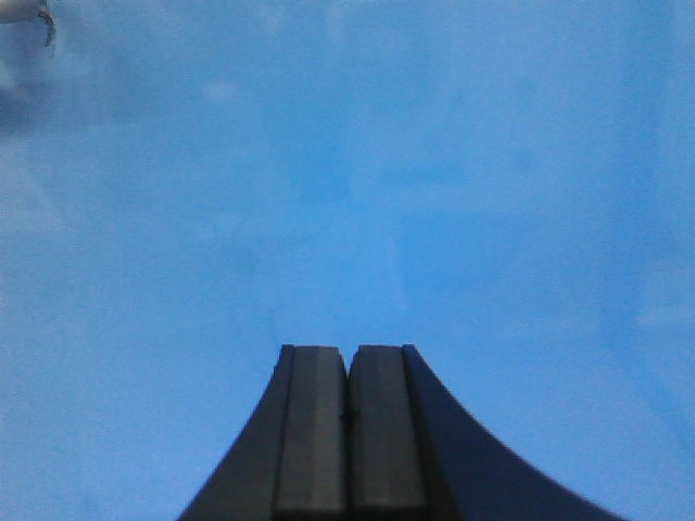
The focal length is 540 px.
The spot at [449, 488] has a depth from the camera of 6.6 cm.
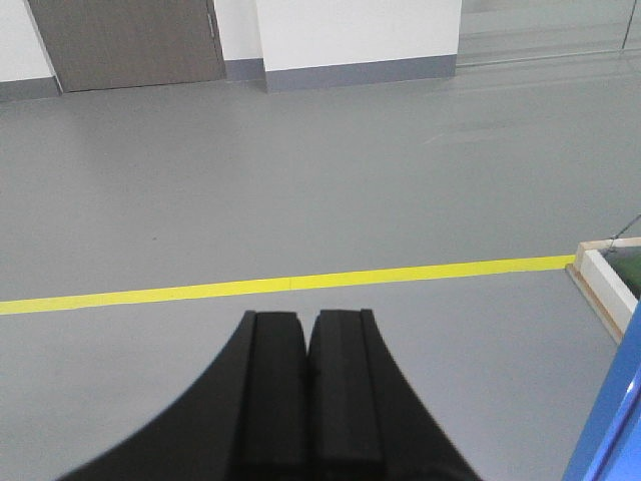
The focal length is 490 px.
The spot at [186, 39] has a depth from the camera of 275.8 cm.
